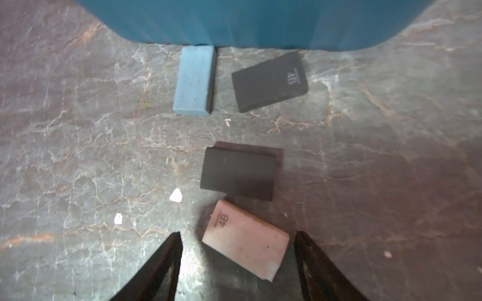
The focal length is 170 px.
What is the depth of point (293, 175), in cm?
10.3
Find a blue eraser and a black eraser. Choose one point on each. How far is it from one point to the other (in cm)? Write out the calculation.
Blue eraser: at (193, 96), depth ≈ 11.4 cm
Black eraser: at (272, 82), depth ≈ 10.5 cm
Gap in the image plane ≈ 5.2 cm
Depth gap = 11.4 - 10.5 = 0.9 cm
Straight-line distance = sqrt(gap in the image plane^2 + depth gap^2) = sqrt(5.2^2 + 0.9^2) = 5.3 cm
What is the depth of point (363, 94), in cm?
10.2
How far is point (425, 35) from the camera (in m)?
0.100
